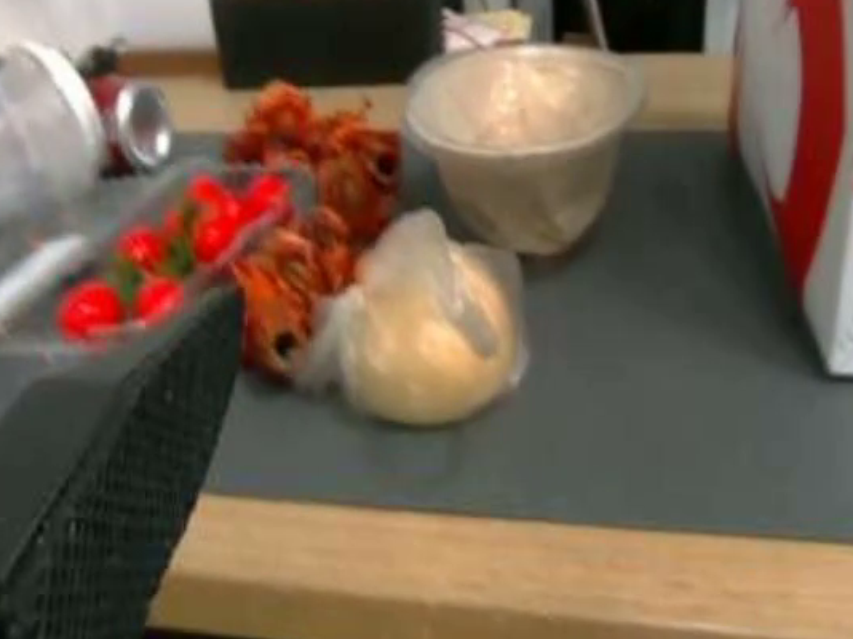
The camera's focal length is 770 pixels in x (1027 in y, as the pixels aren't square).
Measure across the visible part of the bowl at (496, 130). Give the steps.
Actual span ~ 13.7 cm
Opposite edges: (408, 101), (614, 169)
Span in pixels = sqrt((614 - 408)**2 + (169 - 101)**2) = 217 px
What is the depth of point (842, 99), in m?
0.323
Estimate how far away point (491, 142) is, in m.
0.530
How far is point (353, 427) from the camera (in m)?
0.342
